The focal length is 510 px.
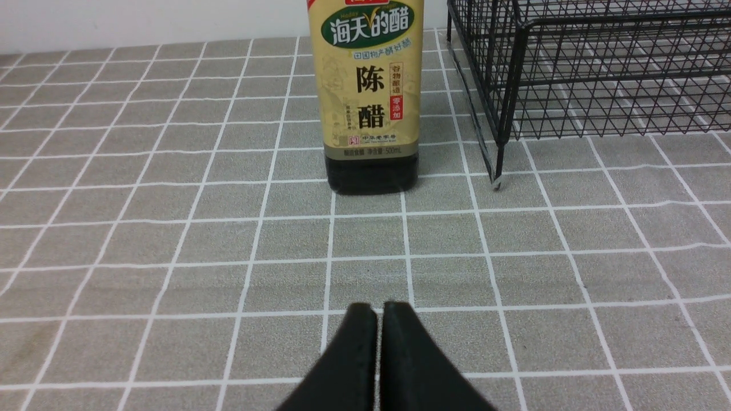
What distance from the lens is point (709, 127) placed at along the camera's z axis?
41.2cm

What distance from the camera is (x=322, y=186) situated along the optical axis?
1.222ft

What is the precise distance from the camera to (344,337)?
0.096 meters

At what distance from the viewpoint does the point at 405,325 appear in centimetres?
10.1

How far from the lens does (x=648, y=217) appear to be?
339 millimetres

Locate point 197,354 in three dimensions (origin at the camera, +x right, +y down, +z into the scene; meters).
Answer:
(-0.089, 0.075, 0.272)

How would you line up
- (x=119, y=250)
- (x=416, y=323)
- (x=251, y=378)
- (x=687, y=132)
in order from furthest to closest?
(x=687, y=132), (x=119, y=250), (x=251, y=378), (x=416, y=323)

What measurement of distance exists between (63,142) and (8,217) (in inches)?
3.53

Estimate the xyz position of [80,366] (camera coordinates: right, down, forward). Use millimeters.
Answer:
(-148, 80, 268)

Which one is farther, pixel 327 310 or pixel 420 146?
pixel 420 146

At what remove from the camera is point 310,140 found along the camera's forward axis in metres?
0.416

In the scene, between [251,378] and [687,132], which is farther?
[687,132]

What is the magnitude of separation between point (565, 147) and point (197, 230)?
278 millimetres

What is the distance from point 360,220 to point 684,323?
0.195 m

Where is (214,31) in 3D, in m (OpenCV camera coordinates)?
(-0.162, -0.191, 0.547)

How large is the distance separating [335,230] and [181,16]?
0.337m

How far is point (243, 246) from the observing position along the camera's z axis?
32.9cm

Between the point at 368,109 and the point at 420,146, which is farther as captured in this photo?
the point at 420,146

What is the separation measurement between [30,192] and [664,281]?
1.395 feet

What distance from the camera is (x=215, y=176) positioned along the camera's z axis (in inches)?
15.14

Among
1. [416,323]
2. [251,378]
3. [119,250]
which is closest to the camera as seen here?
[416,323]

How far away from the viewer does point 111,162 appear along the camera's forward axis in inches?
15.74
